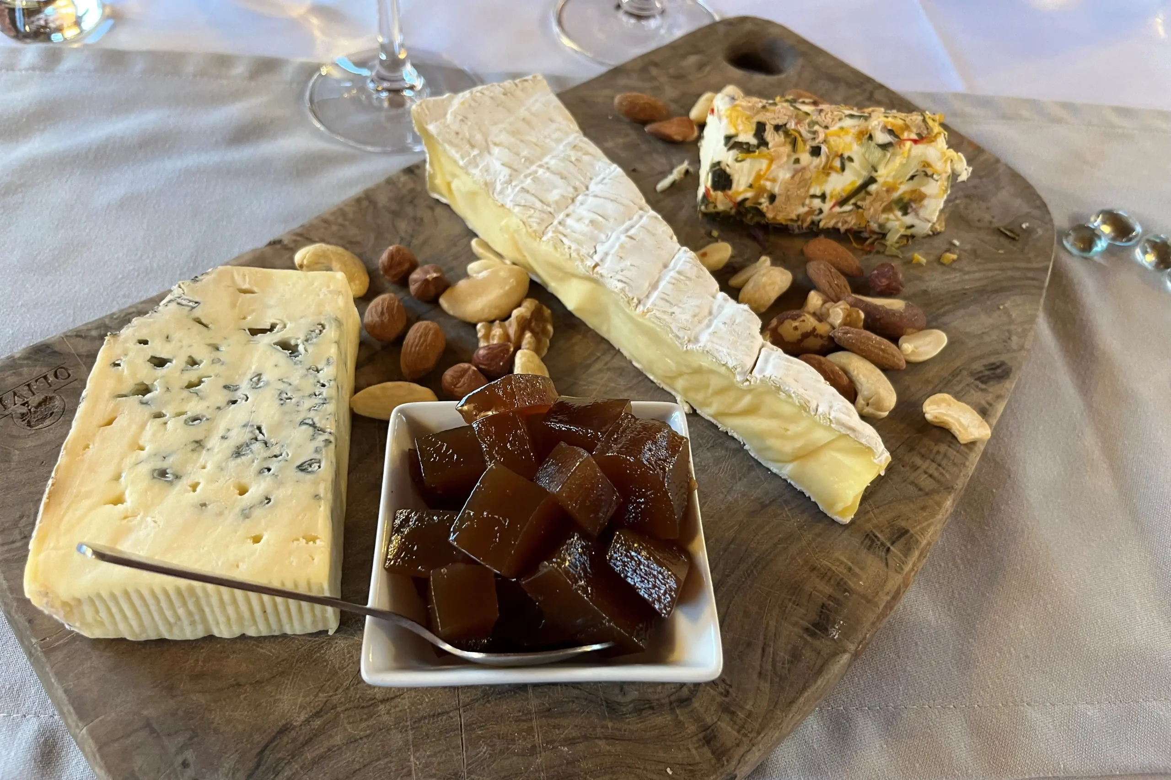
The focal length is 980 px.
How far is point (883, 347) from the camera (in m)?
0.312
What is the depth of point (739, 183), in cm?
34.6
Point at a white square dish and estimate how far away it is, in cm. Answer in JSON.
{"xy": [436, 668], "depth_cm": 21.9}
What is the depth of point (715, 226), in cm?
36.0
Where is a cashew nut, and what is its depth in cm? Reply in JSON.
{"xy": [486, 294], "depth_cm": 31.6}
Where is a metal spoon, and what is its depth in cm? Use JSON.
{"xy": [335, 605], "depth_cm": 21.9}
